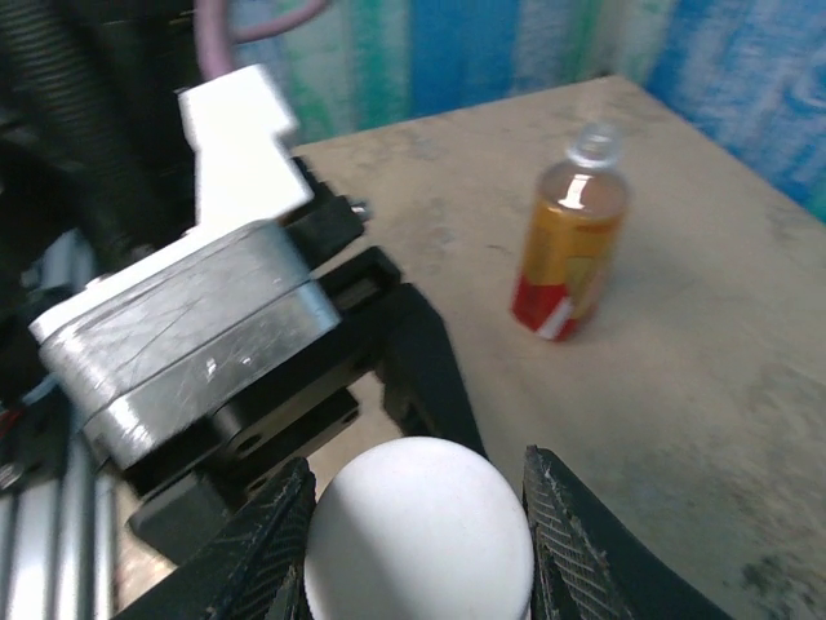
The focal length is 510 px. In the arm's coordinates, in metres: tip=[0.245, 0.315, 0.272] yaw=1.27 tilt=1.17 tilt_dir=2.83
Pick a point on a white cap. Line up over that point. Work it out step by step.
White cap: at (420, 535)
Where the gripper would land: (421, 479)
Error right in the picture ≈ -0.001 m
Error up in the picture ≈ -0.012 m
Picture right, in the arm's axes = (cos(yaw), sin(yaw)) = (cos(1.27), sin(1.27)) = (0.296, 0.955)
Picture up, in the arm's axes = (-sin(yaw), cos(yaw)) = (-0.955, 0.296)
Move = error right * picture right + error up * picture up = -0.001 * (0.296, 0.955) + (-0.012) * (-0.955, 0.296) = (0.011, -0.005) m
Target = tip + move = (0.245, 0.315) + (0.011, -0.005) = (0.256, 0.310) m
Distance to move = sqrt(0.011^2 + (-0.005)^2) = 0.012 m
Lined up before the move (within 0.02 m)? 0.012 < 0.02, so yes
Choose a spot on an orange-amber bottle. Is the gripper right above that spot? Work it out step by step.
Orange-amber bottle: at (581, 209)
Where the gripper would land: (421, 479)
Error right in the picture ≈ 0.108 m
Error up in the picture ≈ 0.228 m
Picture right, in the arm's axes = (cos(yaw), sin(yaw)) = (cos(1.27), sin(1.27)) = (0.296, 0.955)
Picture up, in the arm's axes = (-sin(yaw), cos(yaw)) = (-0.955, 0.296)
Move = error right * picture right + error up * picture up = 0.108 * (0.296, 0.955) + 0.228 * (-0.955, 0.296) = (-0.186, 0.171) m
Target = tip + move = (0.245, 0.315) + (-0.186, 0.171) = (0.059, 0.486) m
Distance to move = sqrt((-0.186)^2 + 0.171^2) = 0.253 m
Lined up (within 0.02 m)? 0.253 >= 0.02, so no
